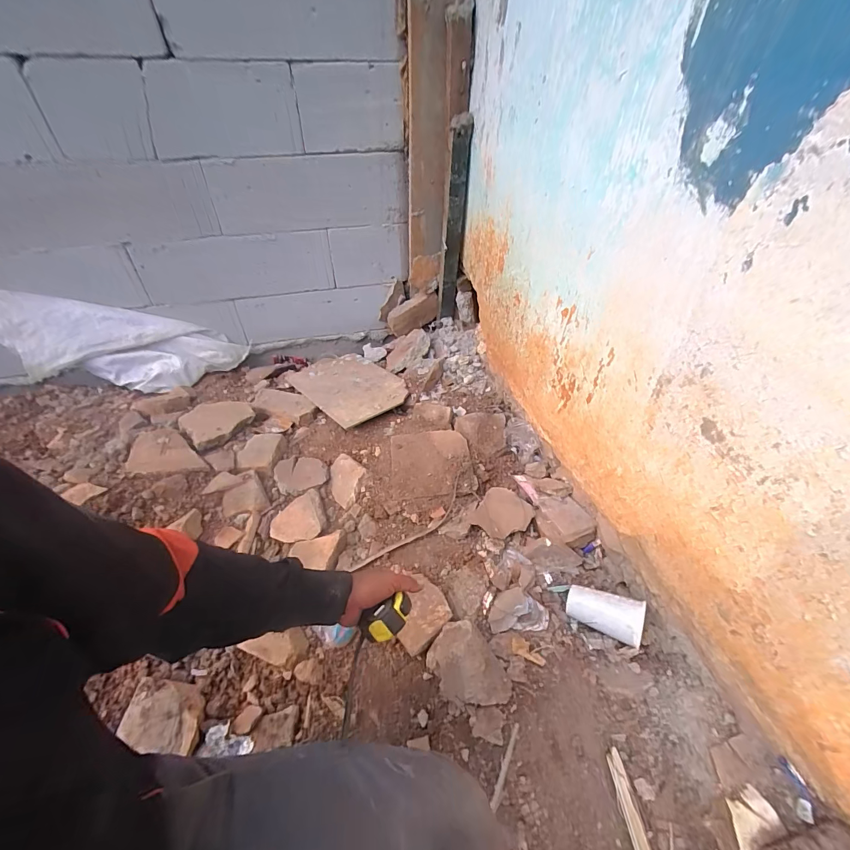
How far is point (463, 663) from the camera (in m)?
0.63
